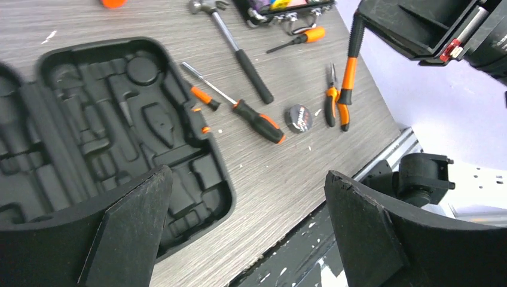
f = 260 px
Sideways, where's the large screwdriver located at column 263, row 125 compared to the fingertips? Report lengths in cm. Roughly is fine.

Right 2 centimetres.

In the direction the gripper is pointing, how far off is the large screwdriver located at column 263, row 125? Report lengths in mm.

206 millimetres.

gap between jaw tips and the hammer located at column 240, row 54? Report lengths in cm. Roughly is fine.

35 centimetres.

